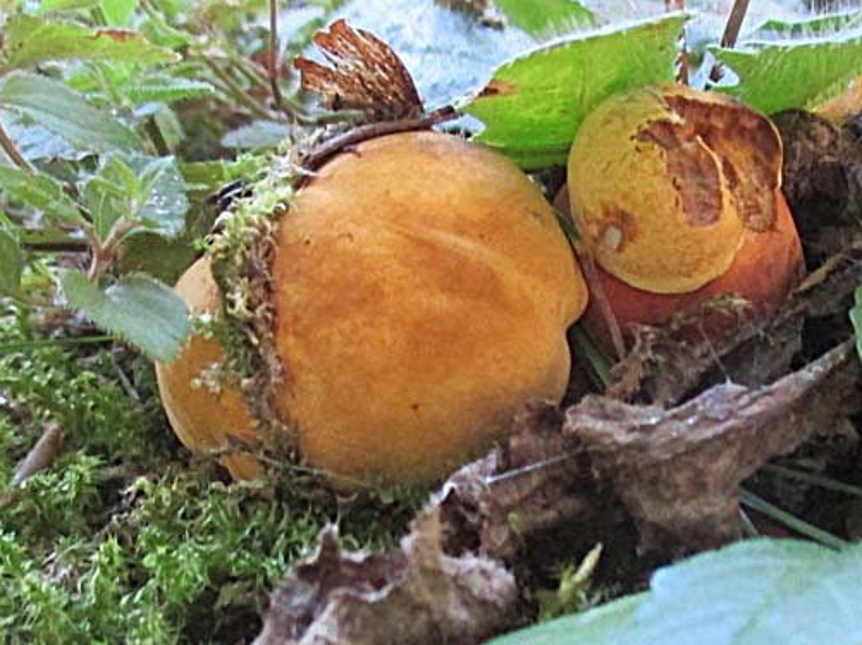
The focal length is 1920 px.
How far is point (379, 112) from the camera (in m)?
0.252
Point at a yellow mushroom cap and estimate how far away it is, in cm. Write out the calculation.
Location: (670, 183)
Opposite edges: (580, 233), (778, 131)
Size in the image = sqrt((778 - 580)^2 + (233 - 131)^2) = 223 px
Physical size ≈ 2.7 cm
Depth = focal length * physical size / size in the image = 1920 * 2.7 / 223 = 23.2 cm
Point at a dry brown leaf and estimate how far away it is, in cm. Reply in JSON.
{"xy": [534, 518], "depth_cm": 22.6}
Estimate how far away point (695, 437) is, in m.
0.223
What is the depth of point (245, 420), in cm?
24.3
